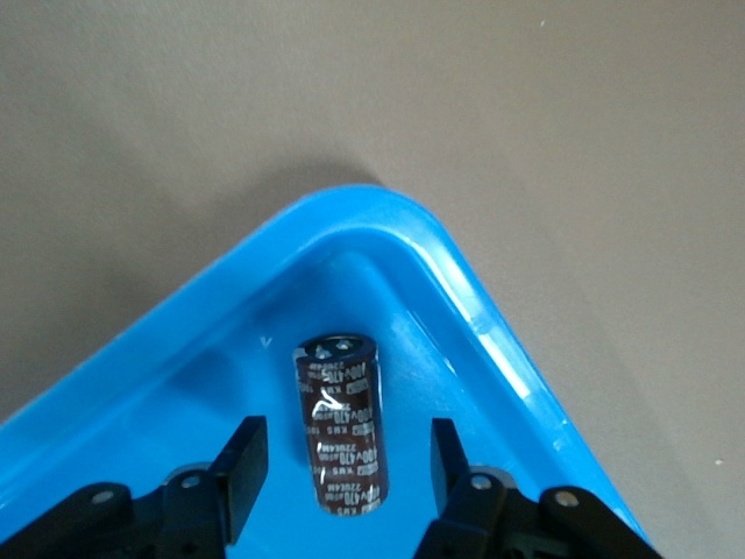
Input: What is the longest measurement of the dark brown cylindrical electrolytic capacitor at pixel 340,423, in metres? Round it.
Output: 0.07 metres
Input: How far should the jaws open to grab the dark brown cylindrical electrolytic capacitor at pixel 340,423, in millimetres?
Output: 26 millimetres
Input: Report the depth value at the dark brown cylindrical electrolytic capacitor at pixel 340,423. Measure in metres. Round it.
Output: 0.16 metres
